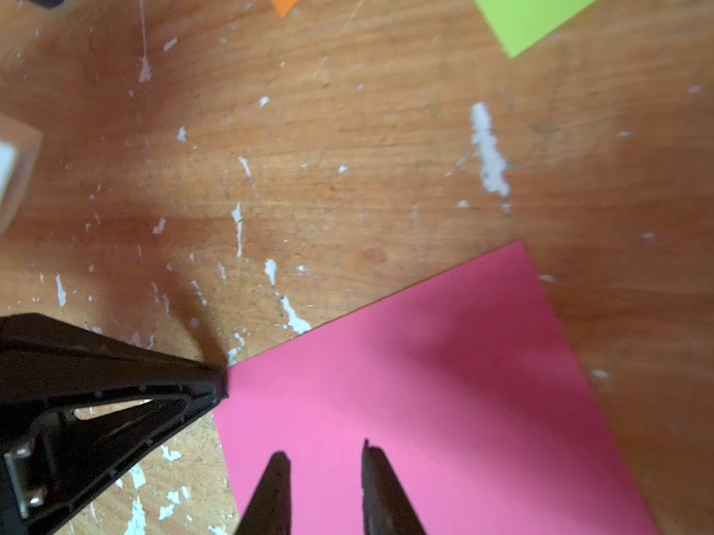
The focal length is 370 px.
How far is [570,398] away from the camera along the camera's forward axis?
111mm

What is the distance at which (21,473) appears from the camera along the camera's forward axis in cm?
11.6

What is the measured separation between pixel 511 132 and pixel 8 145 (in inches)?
5.52

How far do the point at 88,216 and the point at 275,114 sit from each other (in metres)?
0.14

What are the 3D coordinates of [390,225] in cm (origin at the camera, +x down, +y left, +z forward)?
(-1.4, -1.1, 13.1)

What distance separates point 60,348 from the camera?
0.13 metres

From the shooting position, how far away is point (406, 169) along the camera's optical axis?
0.422 ft

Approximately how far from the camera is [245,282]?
0.520ft

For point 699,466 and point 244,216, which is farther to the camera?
point 244,216

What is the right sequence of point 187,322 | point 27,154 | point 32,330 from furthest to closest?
point 187,322 → point 32,330 → point 27,154

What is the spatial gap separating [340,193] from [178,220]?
89 millimetres

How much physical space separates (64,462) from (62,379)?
0.126ft

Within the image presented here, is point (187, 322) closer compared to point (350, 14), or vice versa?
point (350, 14)

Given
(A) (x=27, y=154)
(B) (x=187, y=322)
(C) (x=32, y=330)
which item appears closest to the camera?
(A) (x=27, y=154)

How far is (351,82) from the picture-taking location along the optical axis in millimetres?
136

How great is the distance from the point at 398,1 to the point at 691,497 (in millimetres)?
157

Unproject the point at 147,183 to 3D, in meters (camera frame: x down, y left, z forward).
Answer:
(-0.041, 0.109, 0.184)

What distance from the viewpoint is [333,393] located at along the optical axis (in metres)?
0.14

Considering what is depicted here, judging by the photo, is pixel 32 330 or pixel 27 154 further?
pixel 32 330

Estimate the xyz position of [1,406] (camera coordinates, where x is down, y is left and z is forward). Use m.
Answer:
(0.040, 0.111, 0.107)

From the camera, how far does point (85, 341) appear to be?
0.14 metres

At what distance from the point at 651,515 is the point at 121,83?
271 millimetres

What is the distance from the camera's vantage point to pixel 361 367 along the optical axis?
13.7 cm
